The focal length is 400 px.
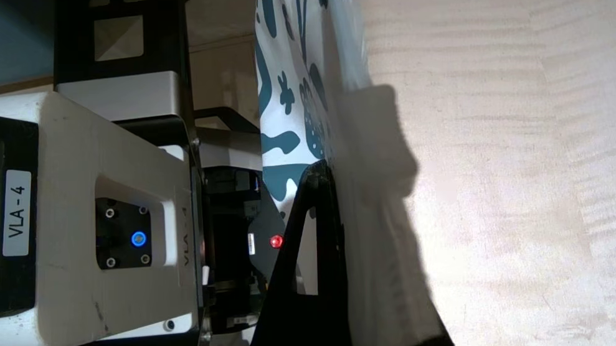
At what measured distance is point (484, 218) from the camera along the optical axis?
25.8 centimetres

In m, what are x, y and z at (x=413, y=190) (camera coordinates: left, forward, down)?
(-0.069, 0.266, 0.011)

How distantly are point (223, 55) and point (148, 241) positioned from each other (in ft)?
2.70

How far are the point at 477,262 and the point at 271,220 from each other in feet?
1.87

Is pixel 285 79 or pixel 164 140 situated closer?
pixel 285 79

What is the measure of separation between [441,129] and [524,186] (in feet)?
0.21

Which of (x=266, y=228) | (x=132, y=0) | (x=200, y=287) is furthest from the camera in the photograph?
(x=266, y=228)

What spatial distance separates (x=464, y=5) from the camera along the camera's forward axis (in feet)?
0.94

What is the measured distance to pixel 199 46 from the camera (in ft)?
3.83

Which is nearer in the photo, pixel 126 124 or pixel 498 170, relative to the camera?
pixel 498 170

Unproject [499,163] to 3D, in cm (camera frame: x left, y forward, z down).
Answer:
(-12.4, 26.3, -0.6)

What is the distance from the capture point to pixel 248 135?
2.744 feet

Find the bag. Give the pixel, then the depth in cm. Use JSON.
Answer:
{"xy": [298, 87], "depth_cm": 13.0}

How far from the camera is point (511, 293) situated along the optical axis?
0.25 meters

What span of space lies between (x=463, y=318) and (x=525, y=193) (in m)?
0.09

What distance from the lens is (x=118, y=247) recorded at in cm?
43.2

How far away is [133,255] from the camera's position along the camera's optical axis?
42.9cm

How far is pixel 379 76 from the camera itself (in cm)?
28.4
